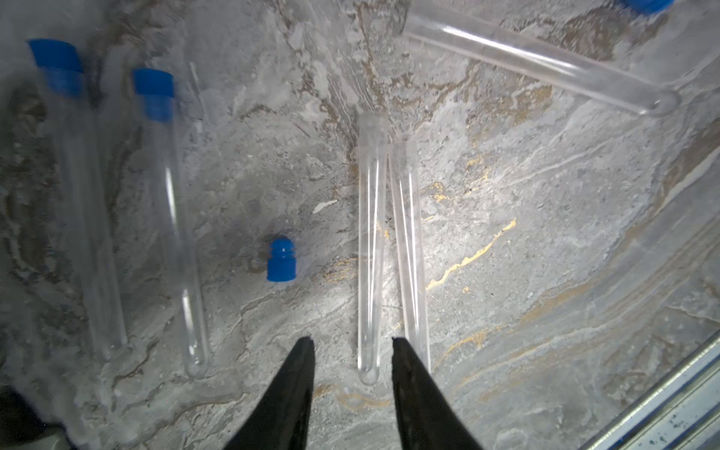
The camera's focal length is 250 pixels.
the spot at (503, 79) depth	5.4 in
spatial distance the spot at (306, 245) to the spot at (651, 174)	8.2 in
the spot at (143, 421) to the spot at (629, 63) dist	14.0 in
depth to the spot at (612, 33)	5.3 in
